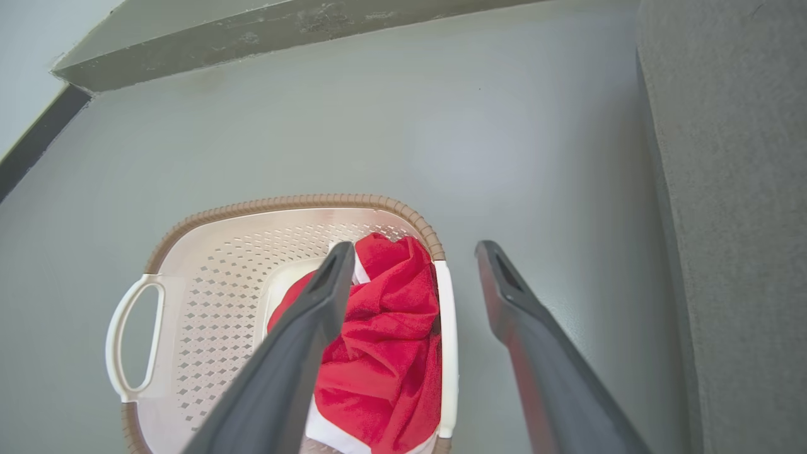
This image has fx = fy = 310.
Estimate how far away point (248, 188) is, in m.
0.46
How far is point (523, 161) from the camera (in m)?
0.36
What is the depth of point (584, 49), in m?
0.38
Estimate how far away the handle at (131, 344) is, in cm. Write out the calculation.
Physical span: about 10.7 cm
Edge pixels: (122, 401), (142, 276)
Span in pixels = sqrt((142 - 122)^2 + (401 - 276)^2) = 127 px
Distance = focal length * physical span / span in pixels = 310 * 10.7 / 127 = 26.1 cm
